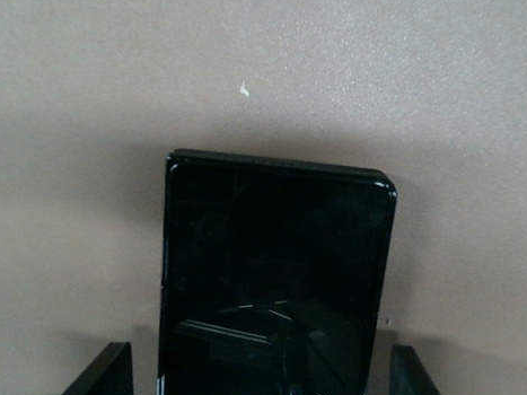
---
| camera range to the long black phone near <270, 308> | 13 centimeters |
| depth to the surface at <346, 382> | 14 centimeters |
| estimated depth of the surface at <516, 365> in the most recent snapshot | 15 centimeters |
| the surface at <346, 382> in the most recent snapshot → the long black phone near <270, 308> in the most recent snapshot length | 3 centimeters |
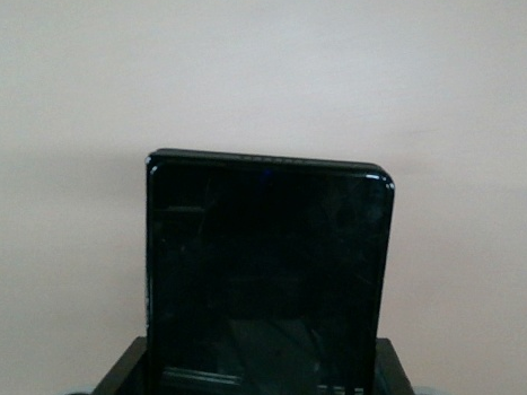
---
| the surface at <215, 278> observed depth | 13 centimeters |
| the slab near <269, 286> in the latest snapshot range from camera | 13 centimeters |
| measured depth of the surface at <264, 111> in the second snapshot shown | 28 centimeters |
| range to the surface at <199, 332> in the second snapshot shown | 14 centimeters |
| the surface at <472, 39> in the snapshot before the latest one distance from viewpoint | 13 centimeters |
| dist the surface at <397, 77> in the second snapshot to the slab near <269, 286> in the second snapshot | 19 centimeters |
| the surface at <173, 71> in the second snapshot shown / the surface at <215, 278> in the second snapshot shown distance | 18 centimeters |
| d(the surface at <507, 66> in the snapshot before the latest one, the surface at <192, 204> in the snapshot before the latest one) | 11 centimeters |
